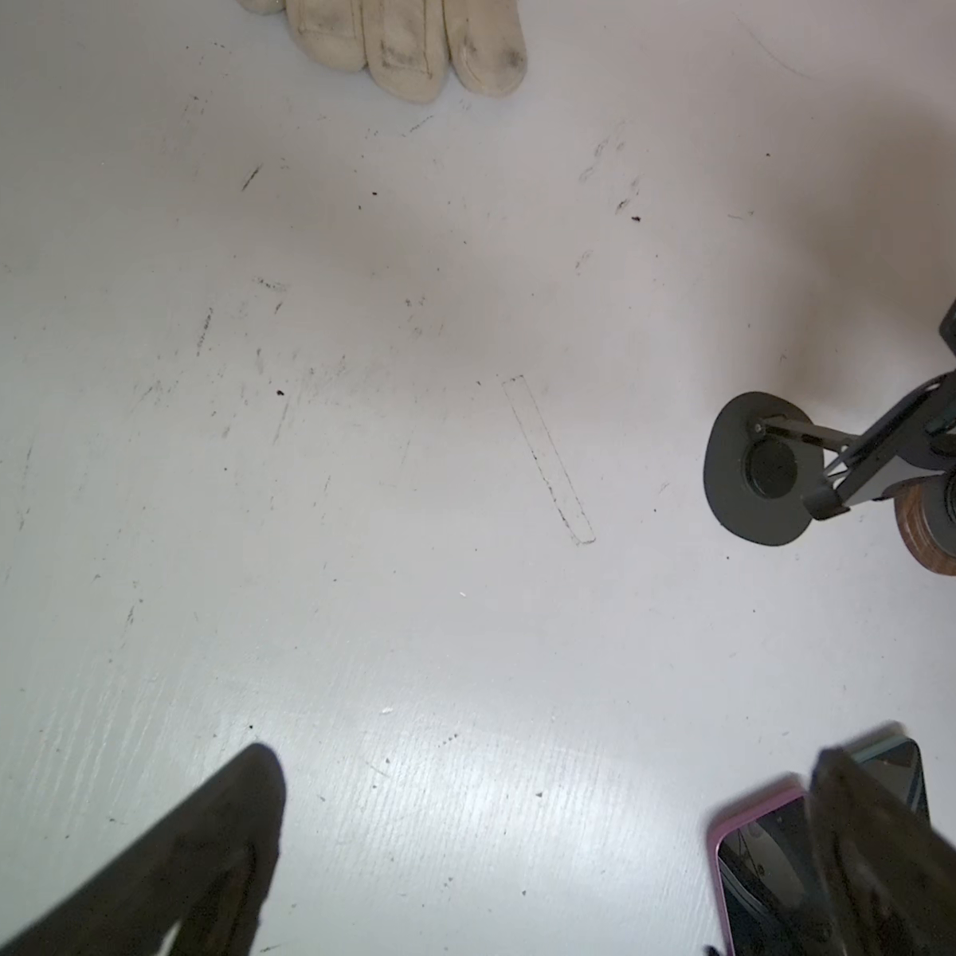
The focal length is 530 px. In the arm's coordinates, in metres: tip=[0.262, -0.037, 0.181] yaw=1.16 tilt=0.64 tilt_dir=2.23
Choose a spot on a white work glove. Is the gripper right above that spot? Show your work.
White work glove: pixel (397, 37)
Where the gripper would land: (428, 617)
Gap right in the image: about -0.020 m
Gap up in the image: about 0.246 m
Image right, in the arm's axes = (cos(yaw), sin(yaw)) = (cos(1.16), sin(1.16)) = (0.399, 0.917)
Image up, in the arm's axes = (-sin(yaw), cos(yaw)) = (-0.917, 0.399)
Move = gap right * image right + gap up * image up = -0.020 * (0.399, 0.917) + 0.246 * (-0.917, 0.399) = (-0.234, 0.080) m
New position = tip + move = (0.262, -0.037) + (-0.234, 0.080) = (0.028, 0.043) m
Distance to move = sqrt((-0.234)^2 + 0.080^2) = 0.247 m
Lined up (within 0.02 m)? 0.247 >= 0.02, so no
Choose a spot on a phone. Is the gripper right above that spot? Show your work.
Phone: pixel (774, 904)
Where the gripper would land: (428, 617)
Gap right in the image: about 0.190 m
Gap up in the image: about -0.158 m
Image right, in the arm's axes = (cos(yaw), sin(yaw)) = (cos(1.16), sin(1.16)) = (0.399, 0.917)
Image up, in the arm's axes = (-sin(yaw), cos(yaw)) = (-0.917, 0.399)
Move = gap right * image right + gap up * image up = 0.190 * (0.399, 0.917) + (-0.158) * (-0.917, 0.399) = (0.221, 0.111) m
New position = tip + move = (0.262, -0.037) + (0.221, 0.111) = (0.483, 0.074) m
Distance to move = sqrt(0.221^2 + 0.111^2) = 0.247 m
Lined up (within 0.02 m)? 0.247 >= 0.02, so no
